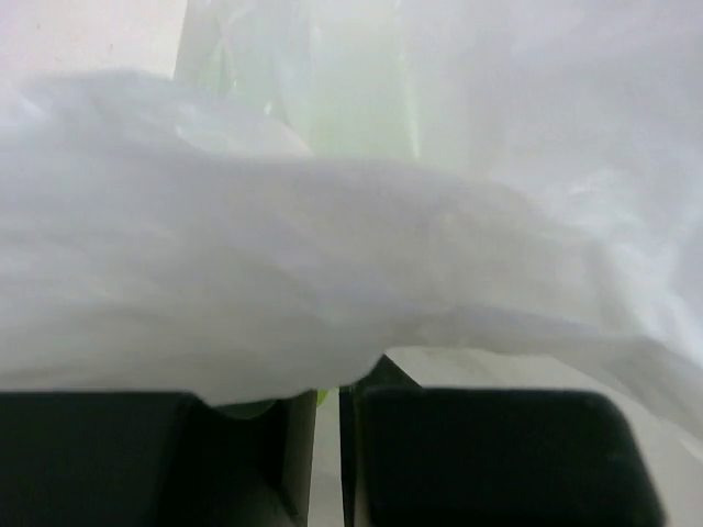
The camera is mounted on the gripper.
the spot at pixel (126, 347) depth from viewpoint: 7.5 inches
the spot at pixel (308, 56) depth estimate: 9.2 inches
the spot at pixel (371, 119) depth from viewpoint: 9.2 inches
camera depth of the spot at pixel (467, 31): 9.3 inches
